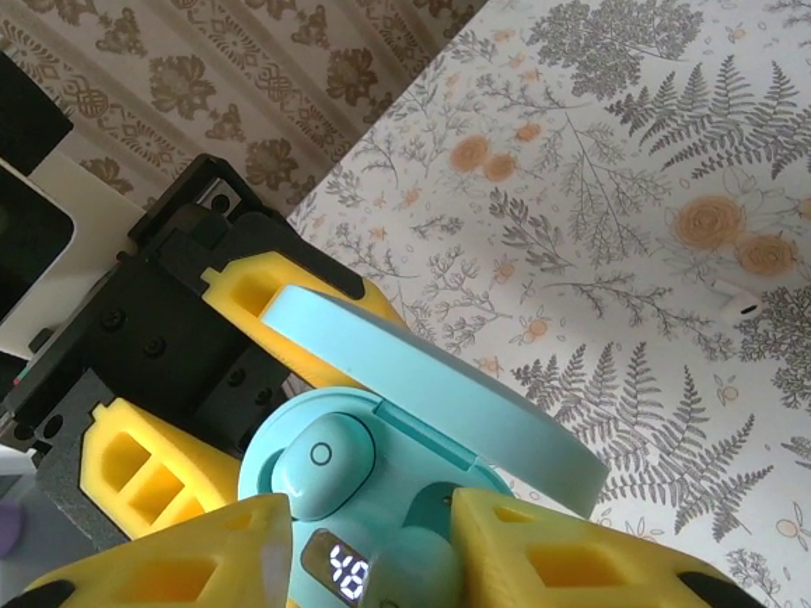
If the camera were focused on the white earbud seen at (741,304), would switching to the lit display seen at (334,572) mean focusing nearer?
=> yes
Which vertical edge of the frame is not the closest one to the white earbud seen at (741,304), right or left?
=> left
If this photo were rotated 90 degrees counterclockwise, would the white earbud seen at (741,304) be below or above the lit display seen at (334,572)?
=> above
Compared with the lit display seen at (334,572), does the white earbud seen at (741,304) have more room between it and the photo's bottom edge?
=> yes
